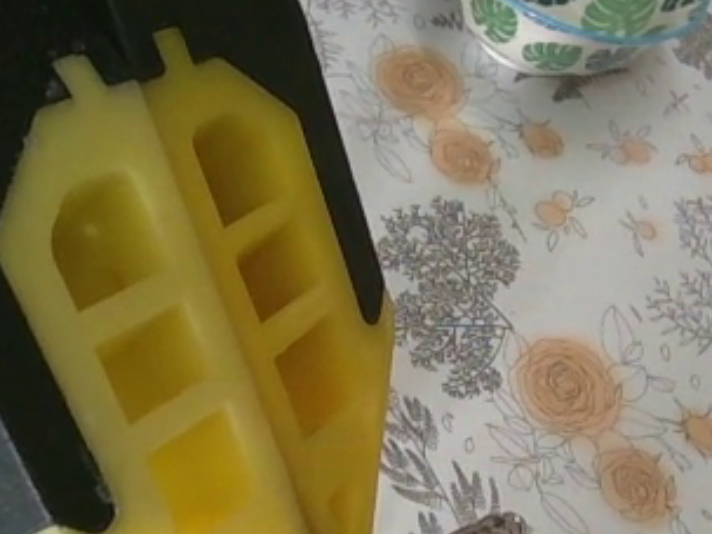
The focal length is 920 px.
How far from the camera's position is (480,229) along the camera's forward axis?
0.36 m

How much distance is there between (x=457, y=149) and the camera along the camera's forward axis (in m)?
0.38

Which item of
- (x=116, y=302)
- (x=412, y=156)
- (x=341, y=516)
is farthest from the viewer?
(x=412, y=156)

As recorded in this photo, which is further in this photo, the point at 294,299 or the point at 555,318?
the point at 555,318

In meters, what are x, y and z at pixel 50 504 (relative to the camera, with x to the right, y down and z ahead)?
(-0.025, 0.019, 0.072)

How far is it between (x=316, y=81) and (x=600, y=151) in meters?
0.32

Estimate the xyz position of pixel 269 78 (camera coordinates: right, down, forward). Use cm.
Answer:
(-0.9, -1.9, 9.7)

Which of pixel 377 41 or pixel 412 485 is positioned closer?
pixel 412 485

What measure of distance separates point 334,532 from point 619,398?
254 mm

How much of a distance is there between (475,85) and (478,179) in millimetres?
52

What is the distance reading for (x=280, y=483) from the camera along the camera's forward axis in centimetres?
9.1

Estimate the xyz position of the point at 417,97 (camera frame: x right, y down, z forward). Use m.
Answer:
(0.026, -0.070, 0.392)

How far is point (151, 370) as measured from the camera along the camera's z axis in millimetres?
85

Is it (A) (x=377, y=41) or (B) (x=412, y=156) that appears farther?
(A) (x=377, y=41)

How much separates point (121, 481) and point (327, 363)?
31 millimetres

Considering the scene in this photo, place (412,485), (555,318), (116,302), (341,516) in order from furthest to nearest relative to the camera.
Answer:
(555,318)
(412,485)
(341,516)
(116,302)

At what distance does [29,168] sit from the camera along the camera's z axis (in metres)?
0.07

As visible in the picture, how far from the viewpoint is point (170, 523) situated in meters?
0.08

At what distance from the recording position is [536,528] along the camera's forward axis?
29.6cm

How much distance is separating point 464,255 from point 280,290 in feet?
0.84

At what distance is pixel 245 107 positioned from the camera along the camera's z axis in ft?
0.31

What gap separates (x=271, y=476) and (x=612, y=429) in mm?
257

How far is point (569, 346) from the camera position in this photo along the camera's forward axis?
33.9 cm
